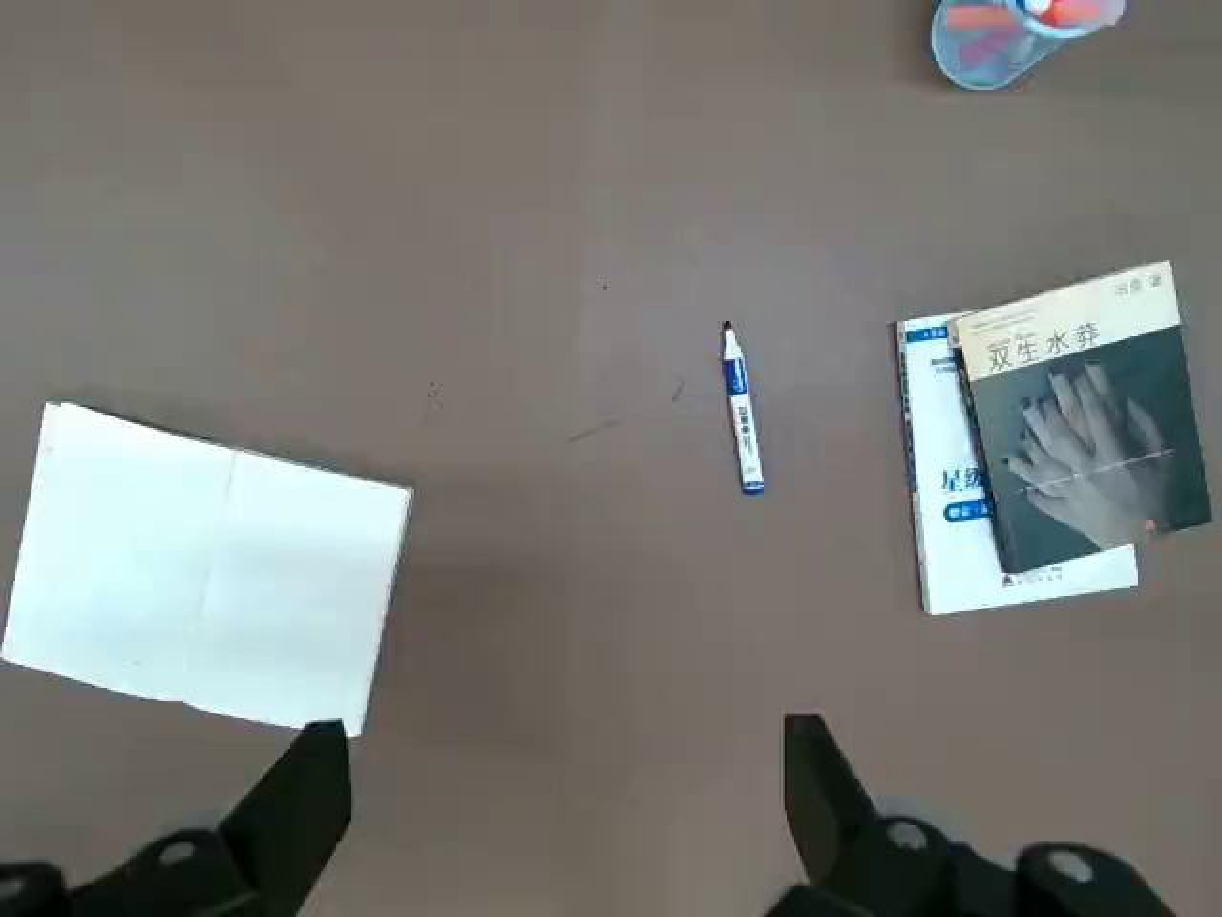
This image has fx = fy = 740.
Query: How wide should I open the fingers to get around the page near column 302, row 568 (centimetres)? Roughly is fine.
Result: 14 cm
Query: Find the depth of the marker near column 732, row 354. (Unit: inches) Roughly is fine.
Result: 23 in
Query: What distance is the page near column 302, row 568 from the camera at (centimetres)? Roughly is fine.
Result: 58 cm
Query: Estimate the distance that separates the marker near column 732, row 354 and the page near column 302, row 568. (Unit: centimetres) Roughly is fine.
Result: 38 cm
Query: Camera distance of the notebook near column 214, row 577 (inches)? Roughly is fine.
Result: 23 in
